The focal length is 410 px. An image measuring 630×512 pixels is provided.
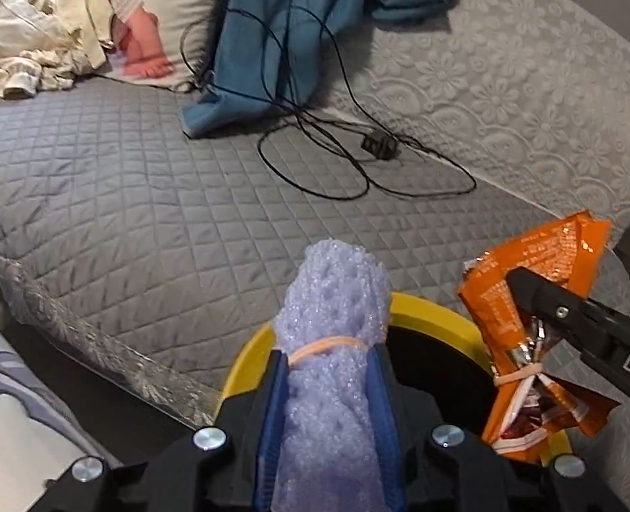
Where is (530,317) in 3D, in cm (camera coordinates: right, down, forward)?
(10.4, 2.9, 17.4)

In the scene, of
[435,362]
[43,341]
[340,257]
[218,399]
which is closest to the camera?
[340,257]

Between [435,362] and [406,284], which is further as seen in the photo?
[406,284]

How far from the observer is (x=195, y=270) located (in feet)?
1.366

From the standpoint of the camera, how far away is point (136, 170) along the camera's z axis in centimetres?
51.2

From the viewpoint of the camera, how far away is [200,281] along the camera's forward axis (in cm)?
41.0

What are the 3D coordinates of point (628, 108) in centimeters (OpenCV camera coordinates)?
(69.0, -33.2, 65.2)

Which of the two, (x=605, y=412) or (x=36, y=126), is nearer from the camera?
(x=605, y=412)

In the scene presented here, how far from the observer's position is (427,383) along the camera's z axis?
0.339 m

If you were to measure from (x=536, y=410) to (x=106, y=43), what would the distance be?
92.4 cm

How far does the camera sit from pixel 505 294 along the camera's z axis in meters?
0.183

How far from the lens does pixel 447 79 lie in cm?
73.7

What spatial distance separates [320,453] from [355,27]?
0.826 meters

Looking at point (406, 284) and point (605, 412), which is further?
point (406, 284)

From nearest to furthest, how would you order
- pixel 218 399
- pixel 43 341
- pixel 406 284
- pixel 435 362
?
pixel 435 362
pixel 218 399
pixel 406 284
pixel 43 341

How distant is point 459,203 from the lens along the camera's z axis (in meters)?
0.701

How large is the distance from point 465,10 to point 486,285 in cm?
74.9

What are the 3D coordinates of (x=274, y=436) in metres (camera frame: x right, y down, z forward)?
(-0.009, 0.041, 0.085)

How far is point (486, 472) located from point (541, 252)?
0.507 feet

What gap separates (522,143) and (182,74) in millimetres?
717

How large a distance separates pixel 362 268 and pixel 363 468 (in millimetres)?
73

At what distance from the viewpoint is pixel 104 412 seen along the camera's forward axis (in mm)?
539

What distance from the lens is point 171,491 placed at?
0.060 metres
